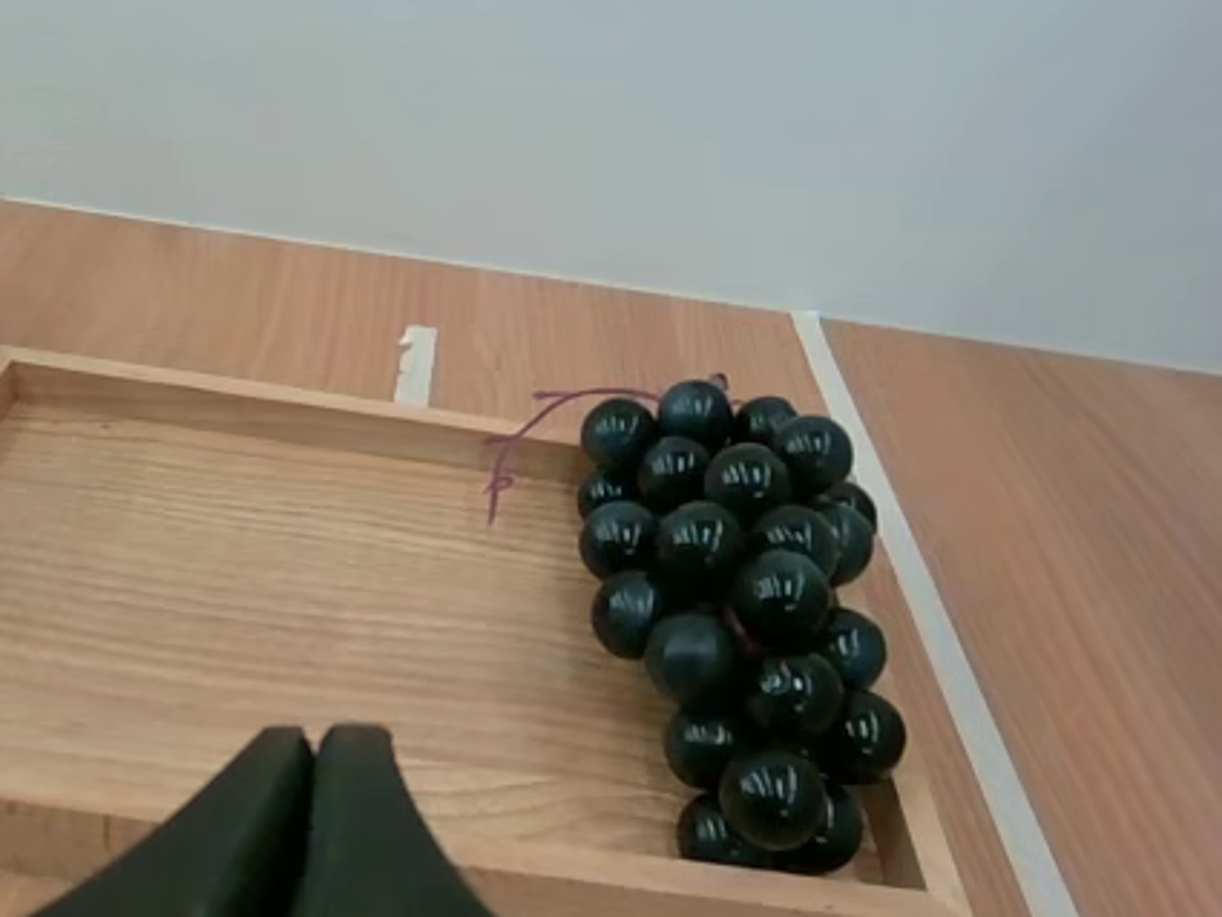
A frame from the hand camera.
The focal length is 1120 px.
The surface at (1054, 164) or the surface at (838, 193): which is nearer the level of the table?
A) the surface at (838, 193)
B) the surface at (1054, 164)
A)
